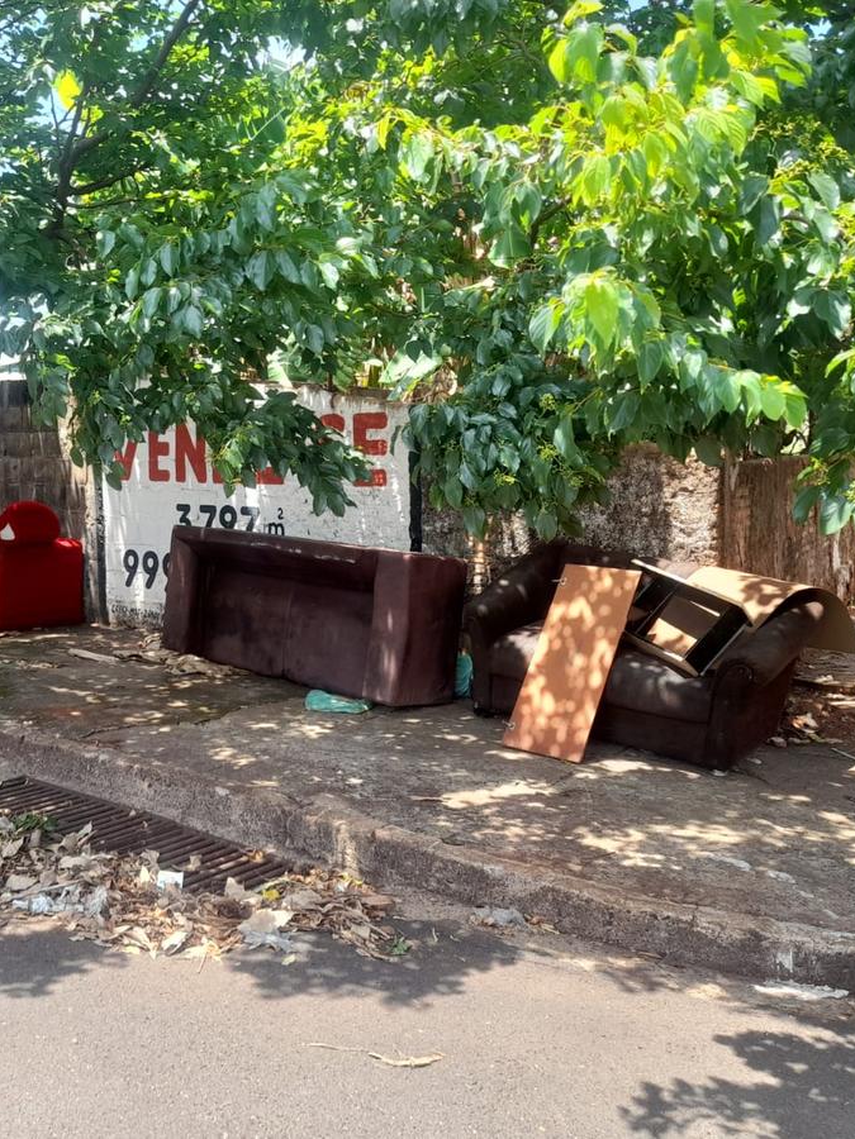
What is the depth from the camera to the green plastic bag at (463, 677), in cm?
719.9
